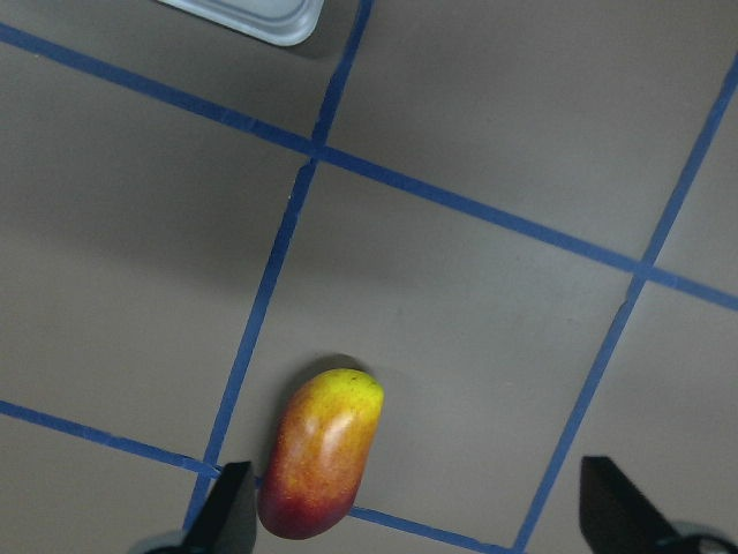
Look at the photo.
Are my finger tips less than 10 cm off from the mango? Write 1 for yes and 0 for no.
0
